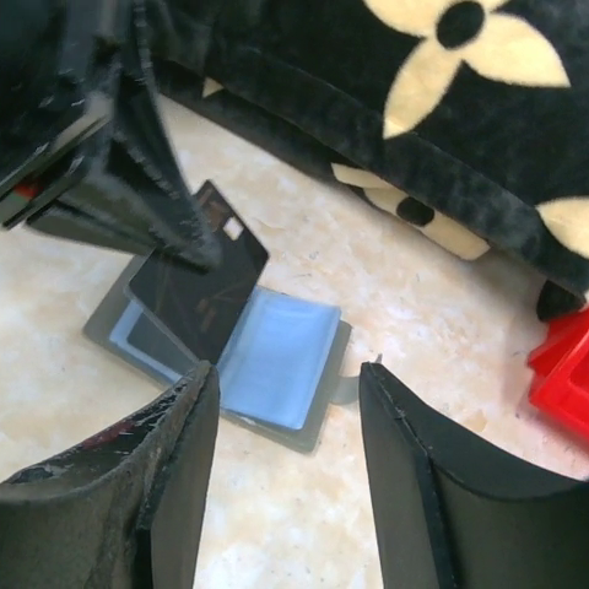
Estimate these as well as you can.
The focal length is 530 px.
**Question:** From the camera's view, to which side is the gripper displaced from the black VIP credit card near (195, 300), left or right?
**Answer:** Right

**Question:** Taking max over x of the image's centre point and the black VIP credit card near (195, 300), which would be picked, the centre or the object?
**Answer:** The centre

